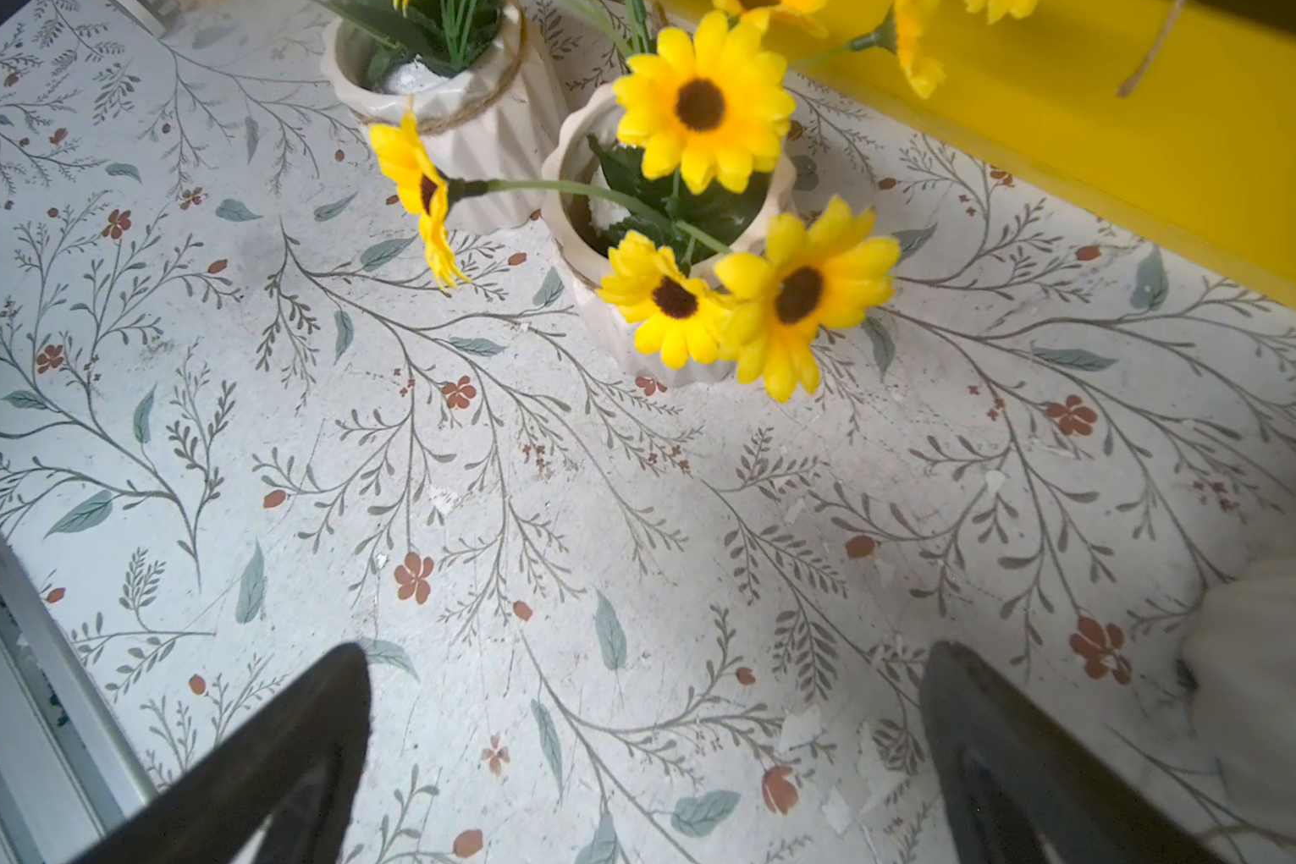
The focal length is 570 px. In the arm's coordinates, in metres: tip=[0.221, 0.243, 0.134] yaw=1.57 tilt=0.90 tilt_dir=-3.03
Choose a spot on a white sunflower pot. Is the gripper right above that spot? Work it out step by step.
White sunflower pot: pixel (570, 164)
Where the gripper would land: (704, 652)
Offset right in the picture ≈ -0.039 m
Offset up in the picture ≈ 0.147 m
Picture right, in the arm's axes = (cos(yaw), sin(yaw)) = (cos(1.57), sin(1.57)) = (0.001, 1.000)
Picture up, in the arm's axes = (-sin(yaw), cos(yaw)) = (-1.000, 0.001)
Move = offset right * picture right + offset up * picture up = -0.039 * (0.001, 1.000) + 0.147 * (-1.000, 0.001) = (-0.147, -0.039) m
Goal = tip + move = (0.221, 0.243) + (-0.147, -0.039) = (0.074, 0.204) m
Distance to move = sqrt((-0.147)^2 + (-0.039)^2) = 0.152 m
Lined up (within 0.02 m)? 0.152 >= 0.02, so no
